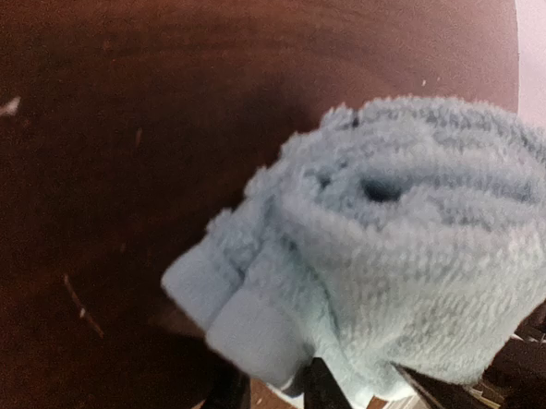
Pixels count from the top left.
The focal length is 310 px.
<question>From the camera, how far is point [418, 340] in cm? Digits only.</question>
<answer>7.1</answer>
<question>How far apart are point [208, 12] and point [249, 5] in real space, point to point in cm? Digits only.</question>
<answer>1.2</answer>
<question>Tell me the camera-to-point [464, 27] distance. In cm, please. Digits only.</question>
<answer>16.6</answer>
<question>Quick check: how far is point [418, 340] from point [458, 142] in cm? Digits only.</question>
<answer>5.1</answer>
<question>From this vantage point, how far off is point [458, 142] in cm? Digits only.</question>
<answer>6.2</answer>
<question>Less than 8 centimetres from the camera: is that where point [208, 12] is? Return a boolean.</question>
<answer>true</answer>
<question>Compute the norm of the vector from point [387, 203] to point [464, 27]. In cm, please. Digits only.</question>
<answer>19.5</answer>
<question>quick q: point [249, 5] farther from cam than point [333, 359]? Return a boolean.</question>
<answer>false</answer>
